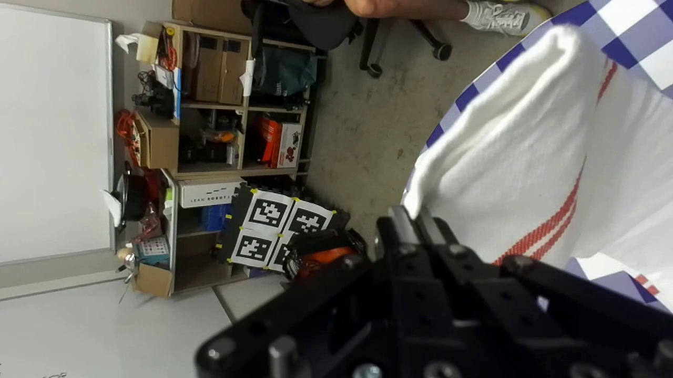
Query: Is the towel seen at x=516, y=158 less than 20 cm out from the lens?
[1] No
[2] Yes
Result: [2]
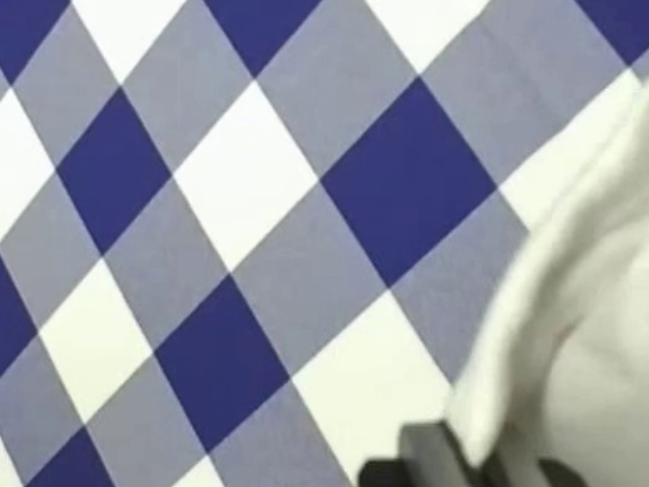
Query: Is the surface at x=176, y=434 less than 20 cm out from the lens?
[1] No
[2] Yes
Result: [1]
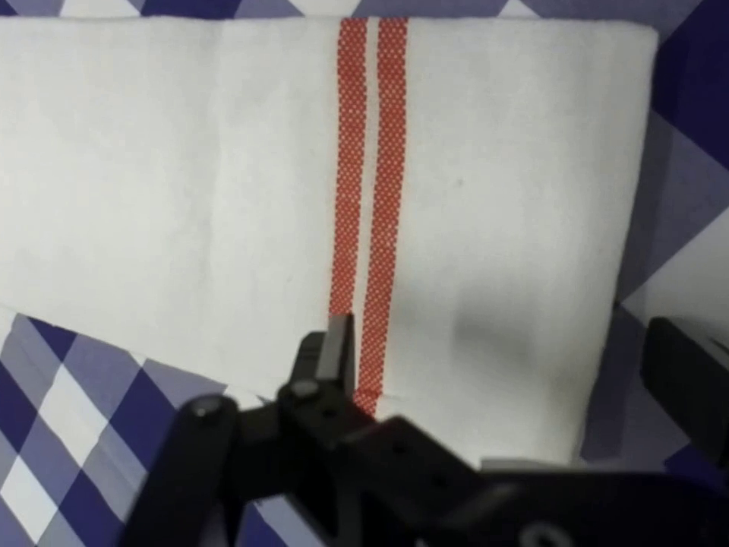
Query: Is the towel seen at x=500, y=152 less than 10 cm out from the lens?
[1] No
[2] Yes
Result: [1]
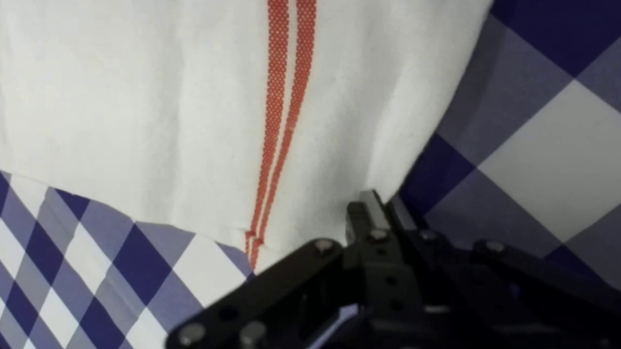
Query: Is the surface at x=138, y=114 less than 10 cm out from the lens?
[1] No
[2] Yes
Result: [1]
